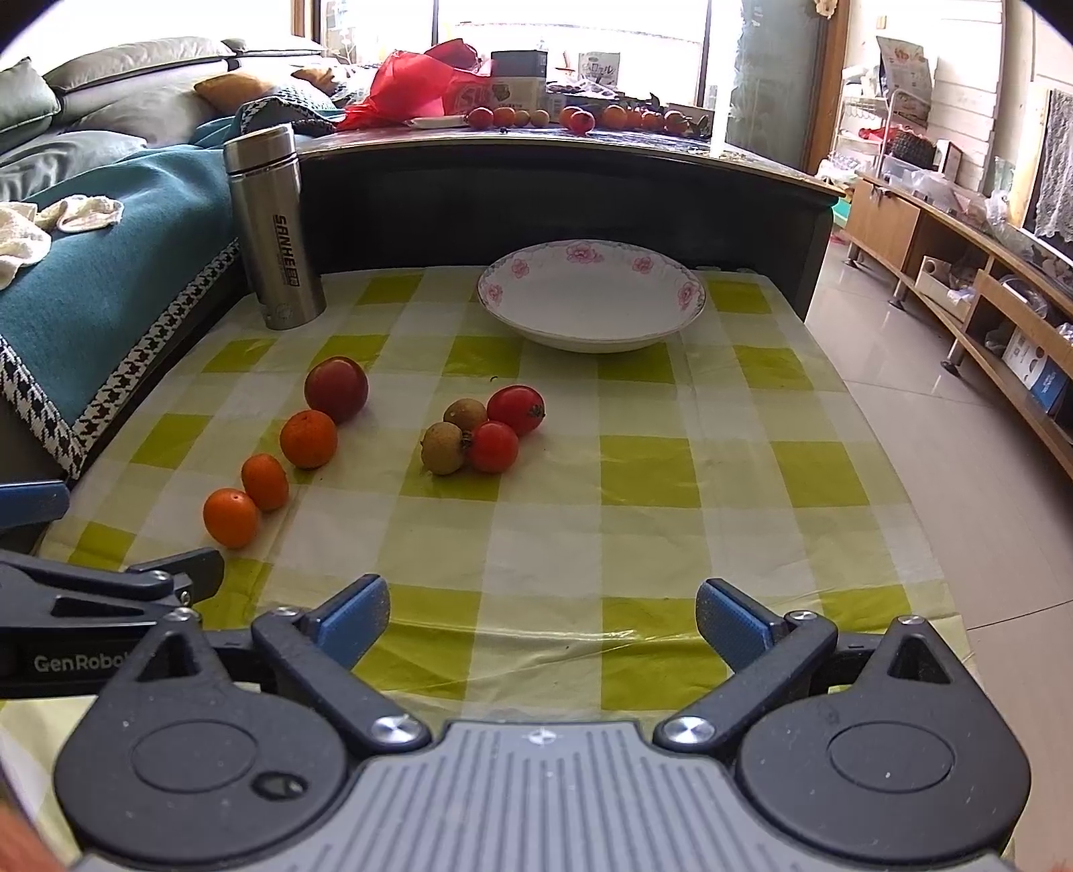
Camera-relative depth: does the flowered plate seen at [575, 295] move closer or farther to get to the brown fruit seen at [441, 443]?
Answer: closer
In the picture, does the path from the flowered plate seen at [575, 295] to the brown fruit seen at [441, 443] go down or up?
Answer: down
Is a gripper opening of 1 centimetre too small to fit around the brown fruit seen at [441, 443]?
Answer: Yep.
